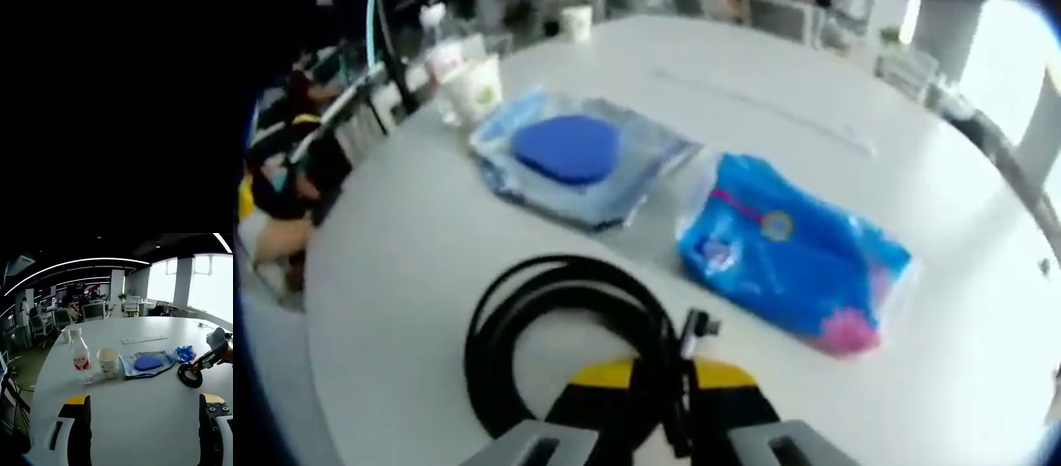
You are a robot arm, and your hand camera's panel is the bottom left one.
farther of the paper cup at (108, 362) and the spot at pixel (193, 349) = The spot at pixel (193, 349).
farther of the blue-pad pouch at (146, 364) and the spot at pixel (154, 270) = The spot at pixel (154, 270).
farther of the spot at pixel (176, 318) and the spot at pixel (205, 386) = The spot at pixel (176, 318).
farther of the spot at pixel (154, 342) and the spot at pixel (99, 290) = The spot at pixel (99, 290).
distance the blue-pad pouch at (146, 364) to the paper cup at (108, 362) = 15.6 centimetres.
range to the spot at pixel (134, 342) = 54.9 centimetres.
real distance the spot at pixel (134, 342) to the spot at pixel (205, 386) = 40.6 centimetres.
